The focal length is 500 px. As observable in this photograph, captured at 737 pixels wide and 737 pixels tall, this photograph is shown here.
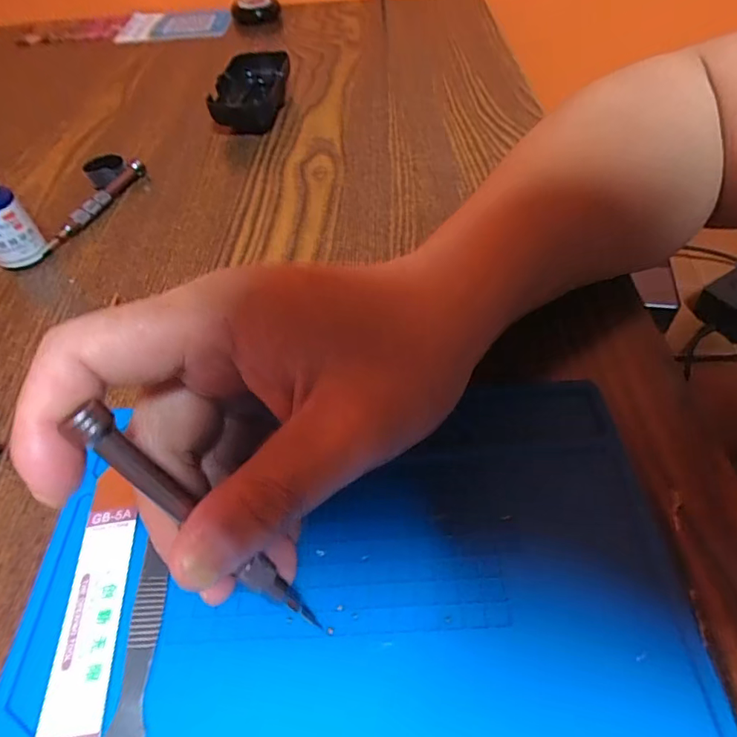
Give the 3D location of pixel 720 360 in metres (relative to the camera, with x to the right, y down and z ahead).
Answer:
(0.431, -0.010, 0.606)

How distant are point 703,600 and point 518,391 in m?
0.10

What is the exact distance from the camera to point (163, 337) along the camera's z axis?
12.7 cm

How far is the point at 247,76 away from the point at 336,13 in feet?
0.73

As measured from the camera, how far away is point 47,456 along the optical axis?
12.1cm

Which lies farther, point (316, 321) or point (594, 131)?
point (594, 131)

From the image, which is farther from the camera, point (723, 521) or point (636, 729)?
point (723, 521)

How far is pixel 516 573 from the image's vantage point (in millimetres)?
176

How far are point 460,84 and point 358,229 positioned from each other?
23.7 centimetres

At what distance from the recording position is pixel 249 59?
1.484 feet

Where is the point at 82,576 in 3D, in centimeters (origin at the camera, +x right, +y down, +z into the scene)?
(-10.5, 7.6, 18.2)

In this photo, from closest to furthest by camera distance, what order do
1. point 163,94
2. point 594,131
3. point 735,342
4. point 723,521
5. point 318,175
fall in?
point 723,521 → point 594,131 → point 318,175 → point 163,94 → point 735,342

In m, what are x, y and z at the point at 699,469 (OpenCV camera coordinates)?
(0.134, 0.041, 0.200)

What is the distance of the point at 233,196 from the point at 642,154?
0.25 metres

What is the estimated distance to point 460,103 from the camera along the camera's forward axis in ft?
1.40

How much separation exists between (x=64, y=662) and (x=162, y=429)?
9.2 cm

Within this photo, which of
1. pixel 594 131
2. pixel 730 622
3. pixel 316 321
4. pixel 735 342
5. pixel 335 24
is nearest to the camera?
pixel 316 321

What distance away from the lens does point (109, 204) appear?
0.35 meters

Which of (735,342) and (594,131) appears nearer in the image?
(594,131)

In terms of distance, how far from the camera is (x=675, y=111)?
0.791 ft

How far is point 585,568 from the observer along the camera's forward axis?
0.579 feet

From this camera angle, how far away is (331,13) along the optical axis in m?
0.60

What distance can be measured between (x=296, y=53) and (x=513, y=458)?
500 mm
